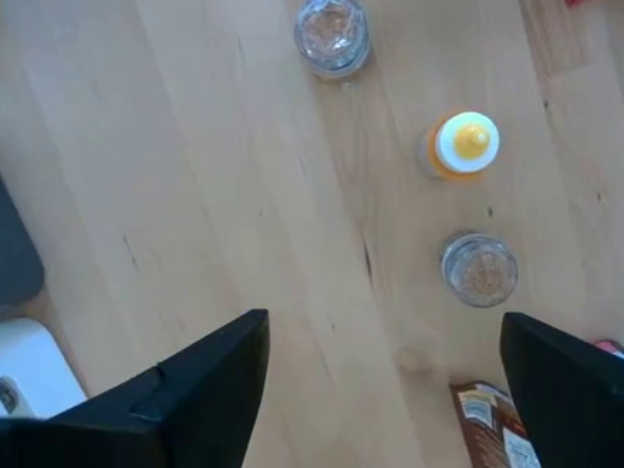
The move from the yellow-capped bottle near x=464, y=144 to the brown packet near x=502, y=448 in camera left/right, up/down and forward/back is 3.8cm to the right, 16.1cm down and 5.8cm forward.
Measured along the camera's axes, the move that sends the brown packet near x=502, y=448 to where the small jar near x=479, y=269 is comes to 1.6cm to the left, 10.4cm up and 0.8cm back.
